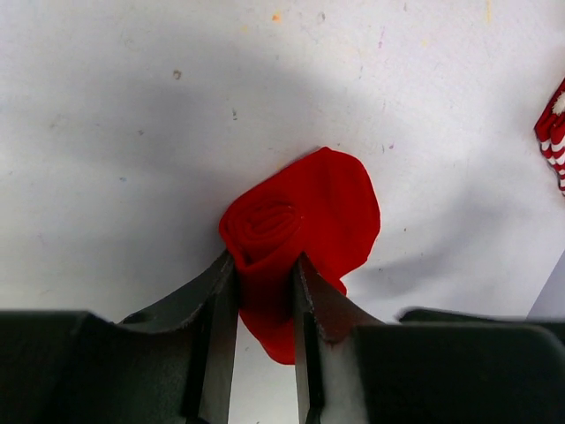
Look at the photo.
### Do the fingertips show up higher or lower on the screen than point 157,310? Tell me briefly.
In the photo, the fingertips appear higher than point 157,310.

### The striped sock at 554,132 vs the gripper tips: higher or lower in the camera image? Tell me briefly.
The striped sock at 554,132 is higher in the camera image.

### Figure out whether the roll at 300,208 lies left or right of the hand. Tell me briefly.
It's right for the roll at 300,208.

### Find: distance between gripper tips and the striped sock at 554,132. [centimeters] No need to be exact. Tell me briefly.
I estimate 28 cm.

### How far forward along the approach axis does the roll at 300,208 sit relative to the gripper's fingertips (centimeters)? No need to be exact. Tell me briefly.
Roughly 2 cm.

